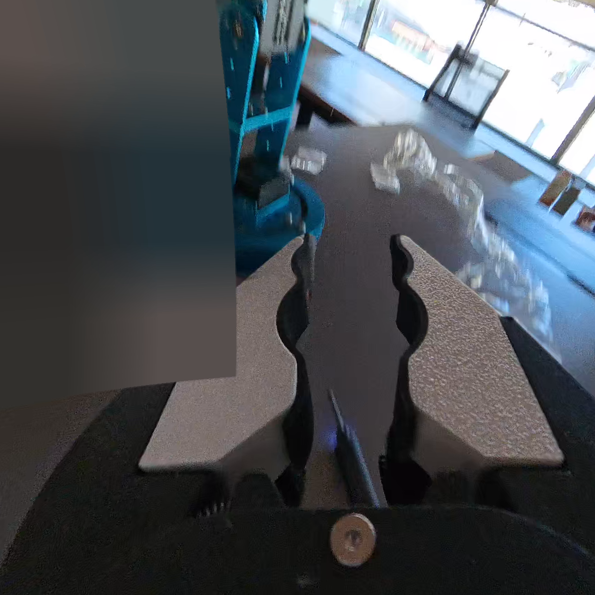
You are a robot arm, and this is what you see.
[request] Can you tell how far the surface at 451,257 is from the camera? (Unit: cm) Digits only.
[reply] 44.4
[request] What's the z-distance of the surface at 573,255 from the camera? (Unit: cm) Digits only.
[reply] 51.6
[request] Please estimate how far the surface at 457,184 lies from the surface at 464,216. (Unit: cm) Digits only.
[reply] 8.2
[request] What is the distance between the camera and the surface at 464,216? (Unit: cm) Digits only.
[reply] 51.7
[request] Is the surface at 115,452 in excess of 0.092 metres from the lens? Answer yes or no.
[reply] No.
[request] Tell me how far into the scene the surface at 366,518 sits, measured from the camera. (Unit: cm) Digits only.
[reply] 5.4
